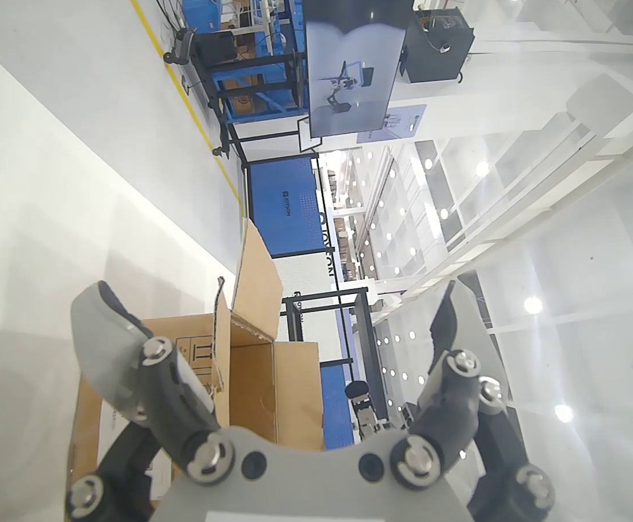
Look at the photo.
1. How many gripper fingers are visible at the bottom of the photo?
Two
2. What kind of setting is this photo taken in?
A bright indoor hall or showroom
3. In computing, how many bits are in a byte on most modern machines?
Eight bits
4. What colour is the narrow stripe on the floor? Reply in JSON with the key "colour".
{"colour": "yellow"}
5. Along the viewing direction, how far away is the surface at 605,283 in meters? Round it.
3.8 metres
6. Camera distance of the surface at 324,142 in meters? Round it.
3.6 metres
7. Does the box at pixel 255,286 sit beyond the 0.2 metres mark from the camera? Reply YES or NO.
YES
